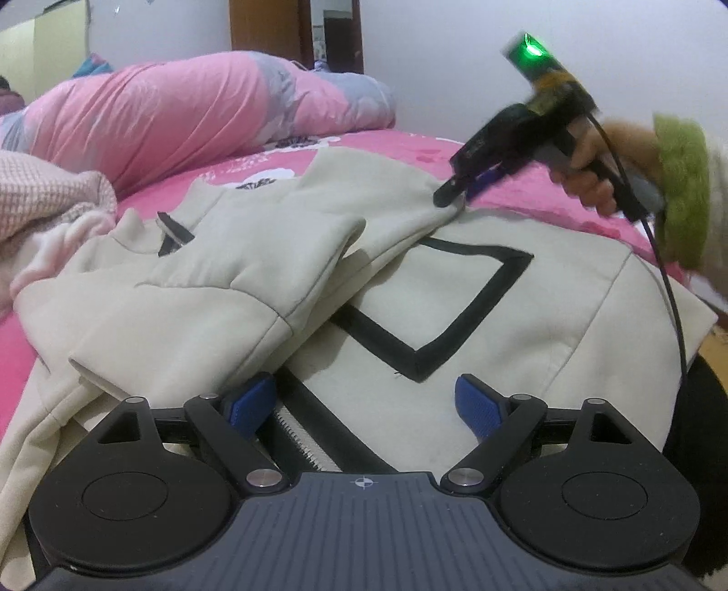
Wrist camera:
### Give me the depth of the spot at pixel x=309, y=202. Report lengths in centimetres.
30.4 cm

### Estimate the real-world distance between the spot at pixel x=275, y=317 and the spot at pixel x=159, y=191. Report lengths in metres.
0.544 m

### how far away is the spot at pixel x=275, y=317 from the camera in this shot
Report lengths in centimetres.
14.4 cm

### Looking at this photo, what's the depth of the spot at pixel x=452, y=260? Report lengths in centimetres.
22.5 cm

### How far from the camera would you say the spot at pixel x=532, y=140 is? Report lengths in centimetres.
22.3 cm

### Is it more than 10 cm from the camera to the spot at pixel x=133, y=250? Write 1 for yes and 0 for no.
1

